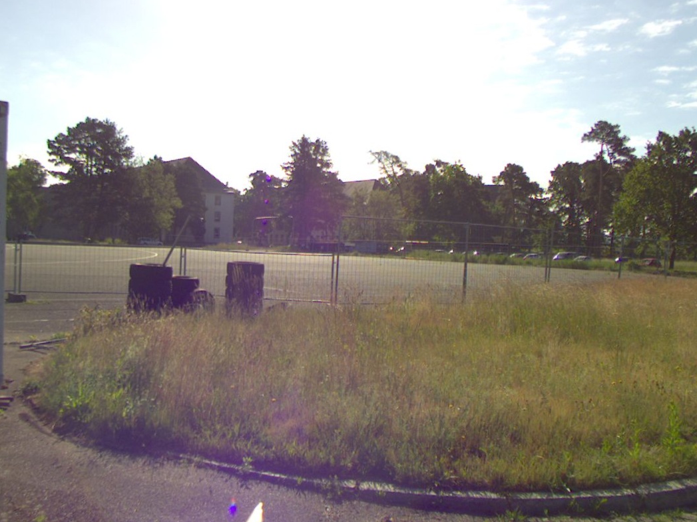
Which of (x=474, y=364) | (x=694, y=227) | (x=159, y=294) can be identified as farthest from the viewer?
(x=694, y=227)

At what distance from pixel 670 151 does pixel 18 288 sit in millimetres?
56446

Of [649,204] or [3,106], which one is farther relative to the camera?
[649,204]

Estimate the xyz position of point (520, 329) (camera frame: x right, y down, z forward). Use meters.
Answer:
(2.37, 0.93, 9.71)

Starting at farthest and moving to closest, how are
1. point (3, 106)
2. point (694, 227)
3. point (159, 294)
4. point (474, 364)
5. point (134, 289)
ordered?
point (694, 227), point (159, 294), point (134, 289), point (474, 364), point (3, 106)

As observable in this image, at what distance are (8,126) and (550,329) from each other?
23.0 feet

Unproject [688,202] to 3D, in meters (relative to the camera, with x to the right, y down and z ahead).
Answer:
(28.71, -4.84, 61.53)

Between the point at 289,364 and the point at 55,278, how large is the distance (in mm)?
14189

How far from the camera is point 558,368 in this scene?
7.19m

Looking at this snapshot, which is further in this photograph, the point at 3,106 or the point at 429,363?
the point at 429,363

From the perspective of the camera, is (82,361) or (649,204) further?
(649,204)

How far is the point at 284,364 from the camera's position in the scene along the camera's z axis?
6.88m

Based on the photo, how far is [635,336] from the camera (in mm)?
9754

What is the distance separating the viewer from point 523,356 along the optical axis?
724cm

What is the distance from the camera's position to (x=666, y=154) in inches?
2348

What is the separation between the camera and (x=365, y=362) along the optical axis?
679 cm

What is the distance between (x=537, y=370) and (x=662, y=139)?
185ft

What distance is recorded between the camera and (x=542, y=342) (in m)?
8.91

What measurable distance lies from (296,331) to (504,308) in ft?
11.8

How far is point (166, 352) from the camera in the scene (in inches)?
227

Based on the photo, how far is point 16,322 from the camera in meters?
9.67

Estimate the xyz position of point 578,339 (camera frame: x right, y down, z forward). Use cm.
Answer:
(315, 106, 980)

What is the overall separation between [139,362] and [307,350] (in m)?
2.31
